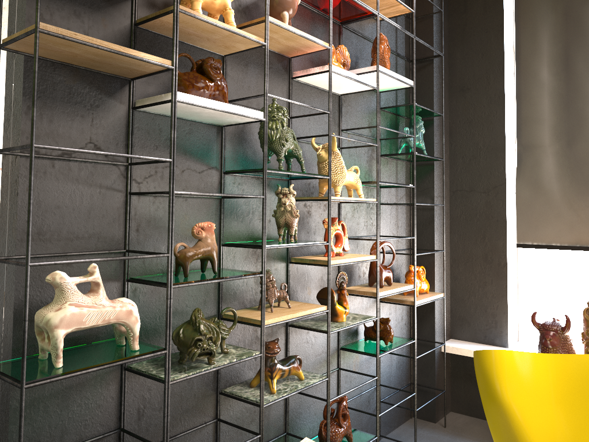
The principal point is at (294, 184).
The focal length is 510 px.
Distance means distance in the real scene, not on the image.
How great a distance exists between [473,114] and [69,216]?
3173mm

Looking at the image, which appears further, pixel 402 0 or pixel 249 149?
pixel 402 0

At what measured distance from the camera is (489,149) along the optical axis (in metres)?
3.90

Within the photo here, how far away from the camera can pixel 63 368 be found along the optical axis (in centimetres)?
155

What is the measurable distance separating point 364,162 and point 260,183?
105 cm

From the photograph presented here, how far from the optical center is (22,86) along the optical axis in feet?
5.55

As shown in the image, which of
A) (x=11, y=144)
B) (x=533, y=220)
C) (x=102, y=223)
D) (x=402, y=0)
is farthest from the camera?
(x=402, y=0)

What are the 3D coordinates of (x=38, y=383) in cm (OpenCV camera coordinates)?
(-72, 56, 144)

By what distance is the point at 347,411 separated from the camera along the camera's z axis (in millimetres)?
2811

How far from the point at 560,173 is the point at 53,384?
11.0 feet

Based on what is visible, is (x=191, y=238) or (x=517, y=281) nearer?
(x=191, y=238)

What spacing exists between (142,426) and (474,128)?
3137 mm

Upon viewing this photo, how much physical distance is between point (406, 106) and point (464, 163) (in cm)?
84

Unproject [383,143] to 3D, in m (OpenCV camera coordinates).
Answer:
(0.64, -0.29, 3.63)

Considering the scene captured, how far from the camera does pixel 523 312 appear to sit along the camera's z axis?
3954mm

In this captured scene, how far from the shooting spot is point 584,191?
348 centimetres

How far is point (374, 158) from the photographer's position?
351cm

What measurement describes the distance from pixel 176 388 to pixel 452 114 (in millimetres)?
2995

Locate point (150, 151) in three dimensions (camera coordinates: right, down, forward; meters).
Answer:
(-0.59, -0.13, 2.08)

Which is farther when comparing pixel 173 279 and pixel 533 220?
pixel 533 220

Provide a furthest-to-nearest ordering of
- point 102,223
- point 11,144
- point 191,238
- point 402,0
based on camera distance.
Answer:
point 402,0 > point 191,238 > point 102,223 > point 11,144

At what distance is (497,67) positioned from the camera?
3.90 m

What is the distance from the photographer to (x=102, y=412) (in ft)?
6.17
